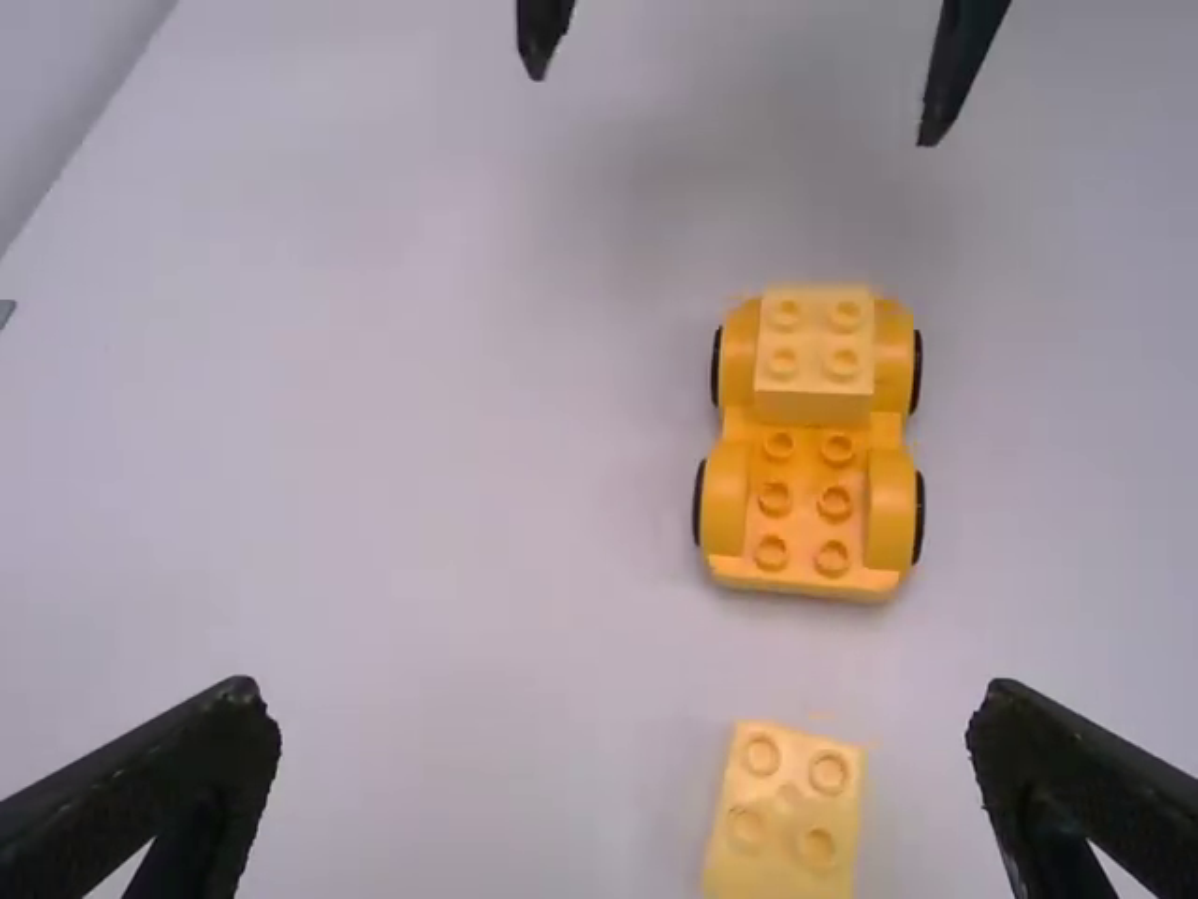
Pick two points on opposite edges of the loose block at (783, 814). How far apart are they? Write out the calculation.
True size ≈ 3.2 cm
Edge pixels: (716, 808), (857, 821)
Size in the image = √((857 − 716)² + (821 − 808)²) = 142 px
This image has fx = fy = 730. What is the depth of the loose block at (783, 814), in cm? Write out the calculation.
Depth = focal length × true size ÷ size in the image = 730 × 3.2 ÷ 142 = 16.5 cm
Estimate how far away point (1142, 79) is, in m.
0.275
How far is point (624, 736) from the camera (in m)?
0.203
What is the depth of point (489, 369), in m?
0.272
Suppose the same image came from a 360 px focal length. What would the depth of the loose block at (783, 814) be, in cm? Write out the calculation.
Depth = focal length × true size ÷ size in the image = 360 × 3.2 ÷ 142 = 8.1 cm
